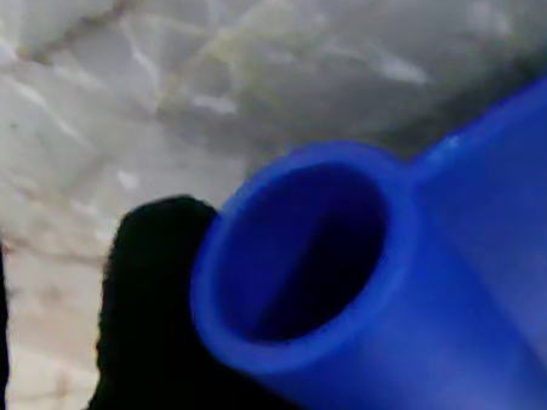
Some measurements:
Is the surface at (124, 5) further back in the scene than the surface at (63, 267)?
No.
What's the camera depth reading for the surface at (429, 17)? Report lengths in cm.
Approx. 7.6 centimetres.
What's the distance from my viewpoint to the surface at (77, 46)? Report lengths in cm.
Approx. 8.3 centimetres.
